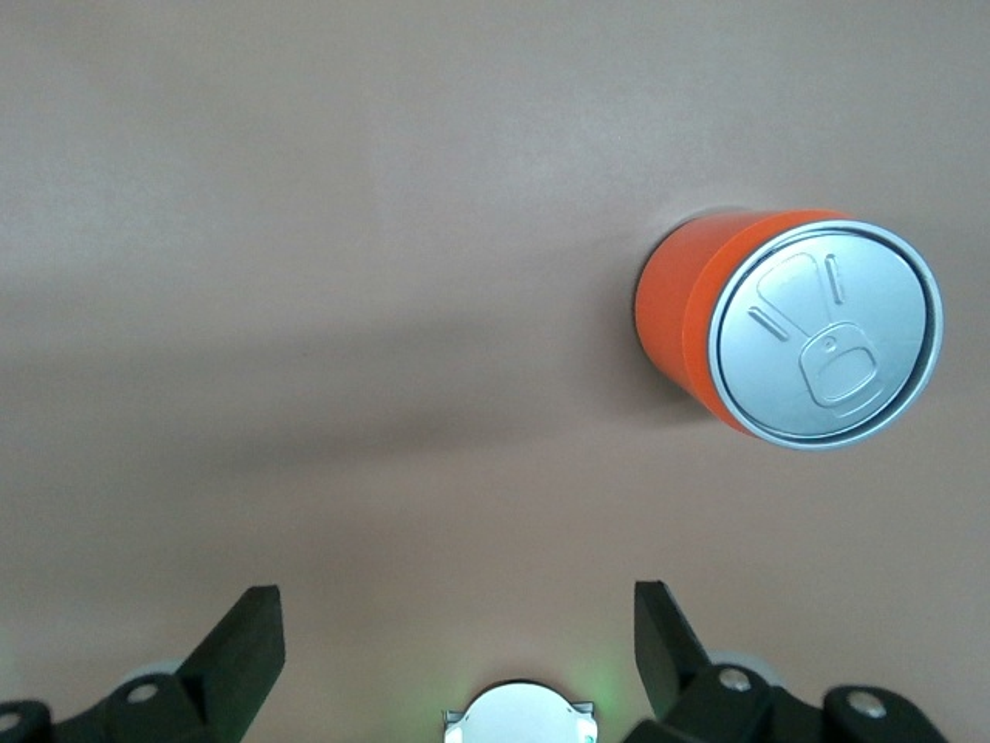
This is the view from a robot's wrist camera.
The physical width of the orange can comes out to 16.5 cm.
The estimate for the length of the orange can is 25.0 cm.
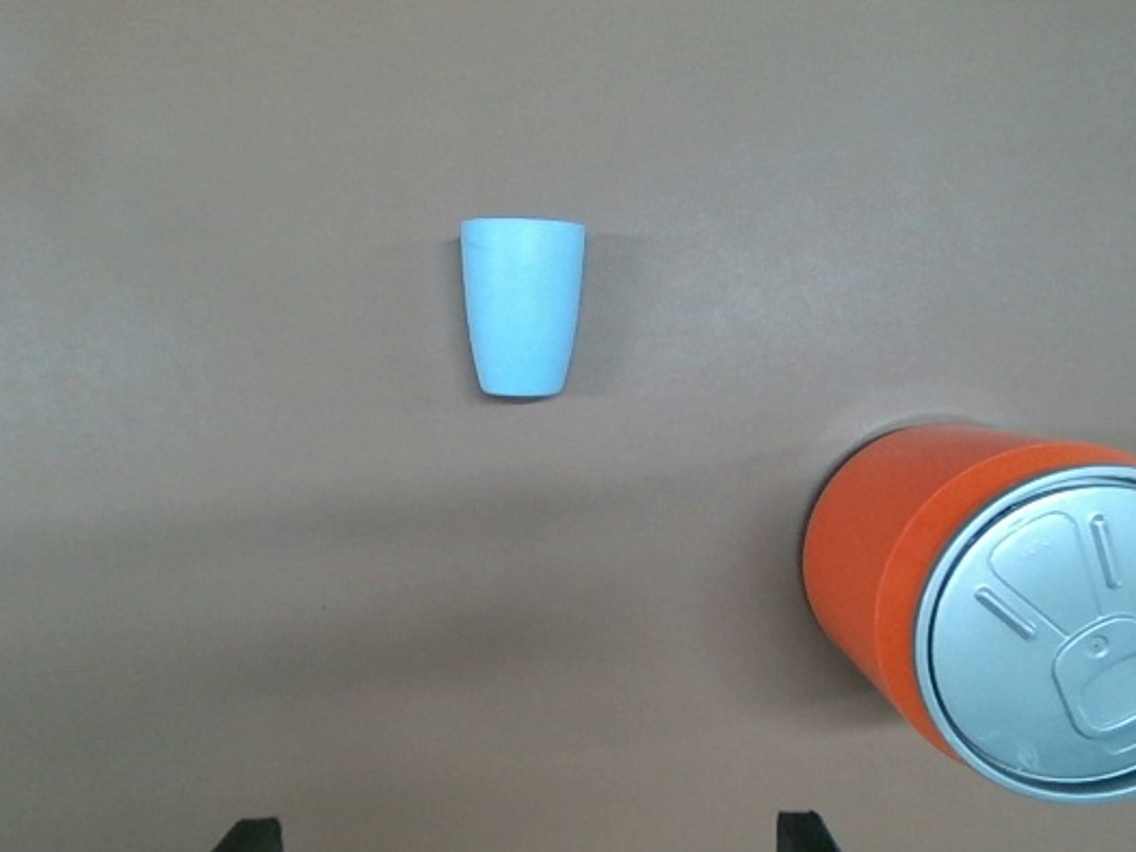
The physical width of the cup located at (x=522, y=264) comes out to 7.1 cm.
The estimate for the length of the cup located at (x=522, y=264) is 10.8 cm.
